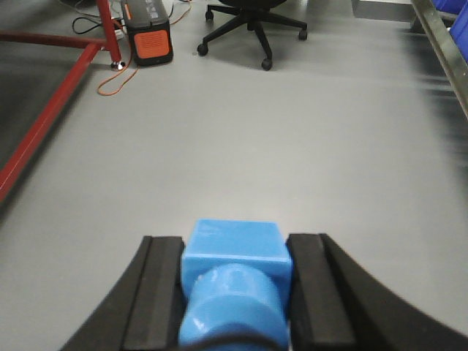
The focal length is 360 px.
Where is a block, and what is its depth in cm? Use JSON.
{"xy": [232, 252], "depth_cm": 10.6}
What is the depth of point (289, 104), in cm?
178.0
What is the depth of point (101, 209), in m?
1.380
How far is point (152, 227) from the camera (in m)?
1.336
